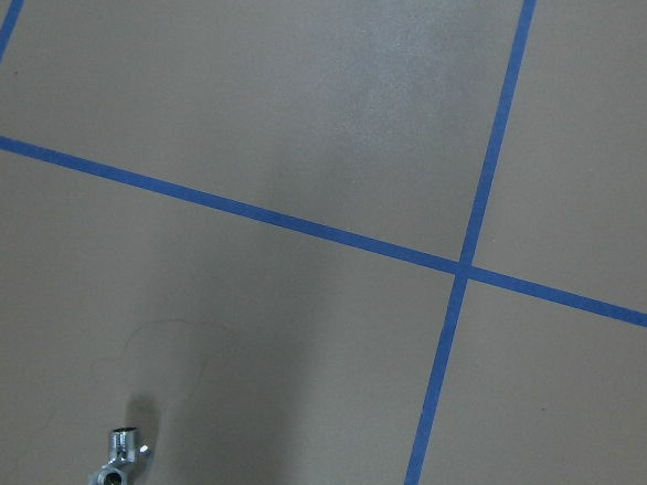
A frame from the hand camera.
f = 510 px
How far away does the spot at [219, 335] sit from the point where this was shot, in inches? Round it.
Close to 15 inches.
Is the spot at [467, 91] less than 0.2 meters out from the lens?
No.
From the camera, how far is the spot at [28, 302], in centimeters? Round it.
The camera is 39 centimeters from the spot at [28, 302].
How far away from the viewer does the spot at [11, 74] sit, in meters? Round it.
It's 0.40 meters away.
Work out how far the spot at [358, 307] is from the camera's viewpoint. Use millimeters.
388 millimeters, roughly.
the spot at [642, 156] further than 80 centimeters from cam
No.
